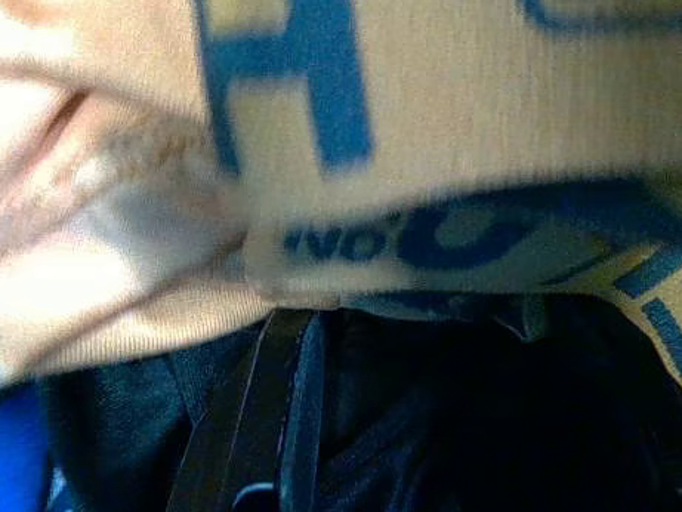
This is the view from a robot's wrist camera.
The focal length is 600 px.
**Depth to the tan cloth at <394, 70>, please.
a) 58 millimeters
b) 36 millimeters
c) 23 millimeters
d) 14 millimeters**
a

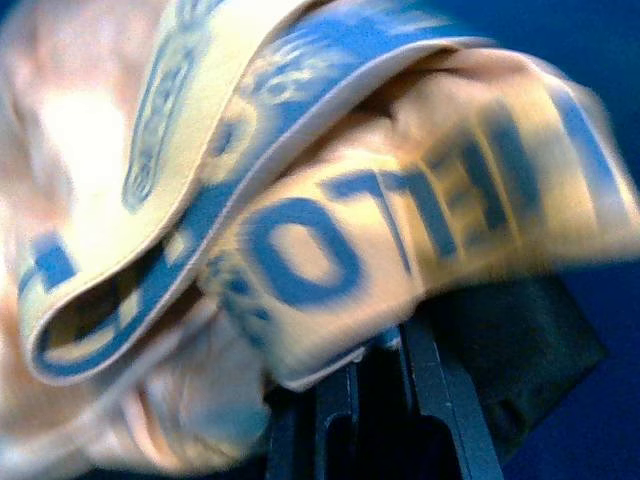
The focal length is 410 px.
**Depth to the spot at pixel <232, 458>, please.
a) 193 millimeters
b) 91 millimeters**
b

